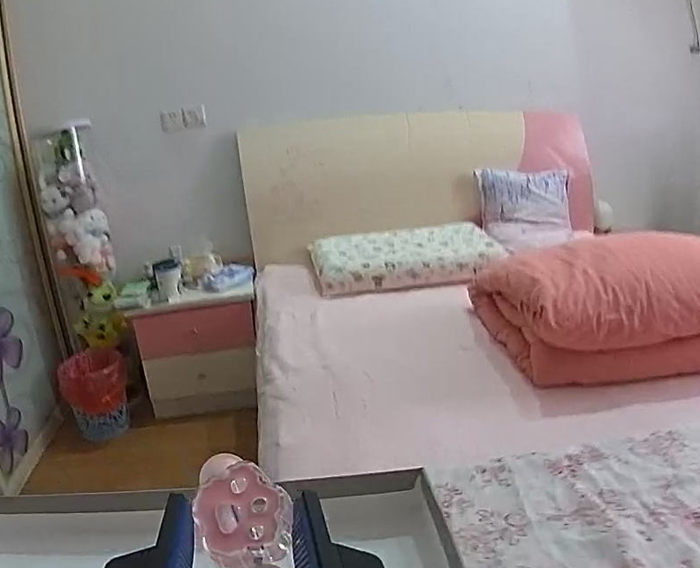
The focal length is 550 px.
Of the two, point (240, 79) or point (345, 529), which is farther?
point (240, 79)

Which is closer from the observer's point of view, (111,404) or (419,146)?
(111,404)

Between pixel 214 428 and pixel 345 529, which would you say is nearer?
pixel 345 529

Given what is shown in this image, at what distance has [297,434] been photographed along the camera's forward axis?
1012 mm

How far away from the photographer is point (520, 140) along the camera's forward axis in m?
2.193

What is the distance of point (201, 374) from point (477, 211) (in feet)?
4.209

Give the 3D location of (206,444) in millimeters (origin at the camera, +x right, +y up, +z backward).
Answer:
(-485, -547, -1759)

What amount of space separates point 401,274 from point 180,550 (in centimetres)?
169.8

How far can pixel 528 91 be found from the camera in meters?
2.227

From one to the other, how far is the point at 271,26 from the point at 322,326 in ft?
4.193

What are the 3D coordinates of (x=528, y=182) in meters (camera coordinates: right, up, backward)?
(0.735, 0.425, -2.120)

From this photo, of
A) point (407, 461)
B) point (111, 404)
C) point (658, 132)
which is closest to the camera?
point (407, 461)

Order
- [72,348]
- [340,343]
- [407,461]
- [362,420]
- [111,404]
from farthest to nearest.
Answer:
[72,348] > [111,404] > [340,343] > [362,420] > [407,461]

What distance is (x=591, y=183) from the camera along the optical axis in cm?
223.0

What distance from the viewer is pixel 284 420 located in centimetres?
105.6

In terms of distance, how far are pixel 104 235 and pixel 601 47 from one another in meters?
2.369

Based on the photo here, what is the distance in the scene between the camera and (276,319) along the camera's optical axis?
1614mm

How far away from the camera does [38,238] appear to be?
1983mm

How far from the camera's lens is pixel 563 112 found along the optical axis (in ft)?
7.445

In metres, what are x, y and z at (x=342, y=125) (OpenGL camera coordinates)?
(-0.012, 0.623, -2.092)

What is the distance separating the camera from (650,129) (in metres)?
2.353

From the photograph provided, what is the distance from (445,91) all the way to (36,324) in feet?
6.277

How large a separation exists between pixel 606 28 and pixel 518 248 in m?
1.312
